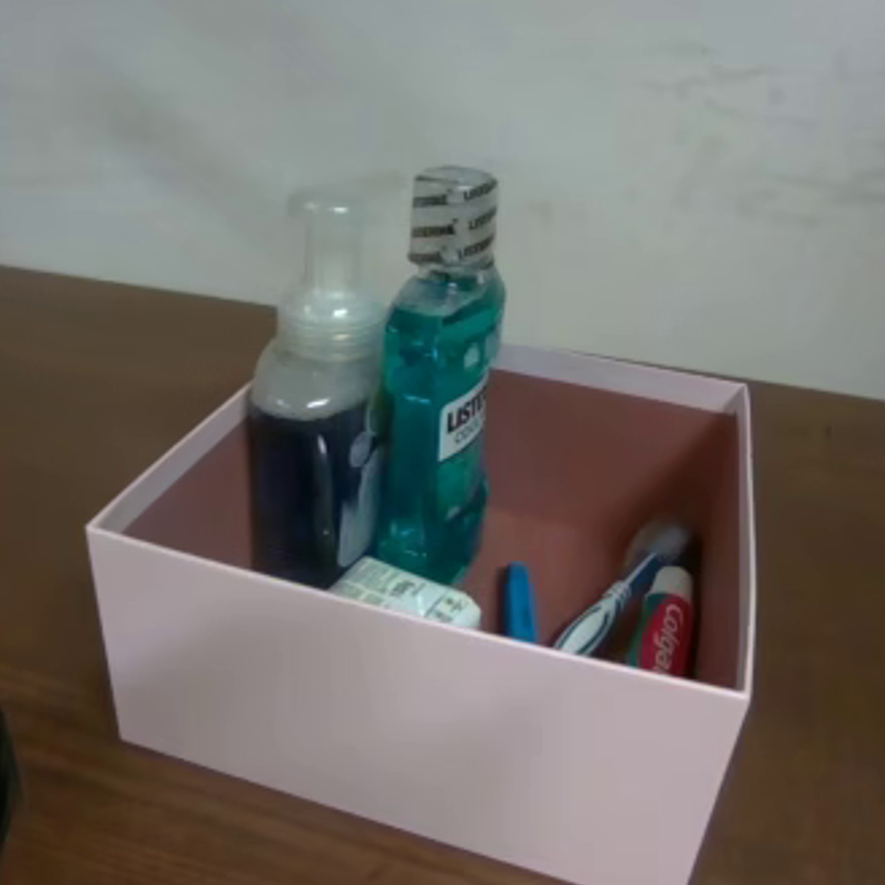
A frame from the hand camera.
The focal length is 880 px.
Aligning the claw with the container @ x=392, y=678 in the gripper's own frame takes 0.5 in left and 3.8 in down.
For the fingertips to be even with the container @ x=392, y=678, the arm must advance 4.8 in.
